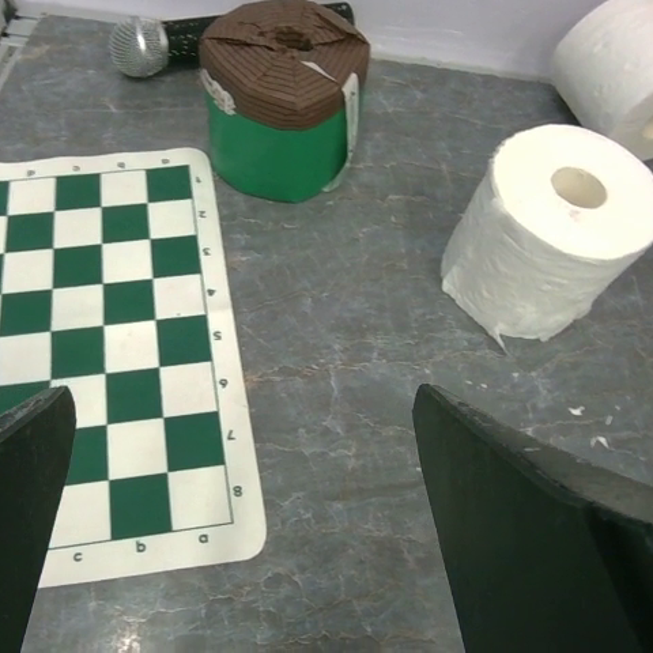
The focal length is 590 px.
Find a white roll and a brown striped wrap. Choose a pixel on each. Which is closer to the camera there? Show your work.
White roll: at (565, 216), depth ≈ 35.9 cm
Brown striped wrap: at (272, 34), depth ≈ 41.9 cm
Depths: 35.9 < 41.9
Closer to the camera: white roll
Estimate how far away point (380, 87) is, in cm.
56.1
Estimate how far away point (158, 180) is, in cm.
49.0
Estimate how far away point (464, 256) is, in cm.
41.9
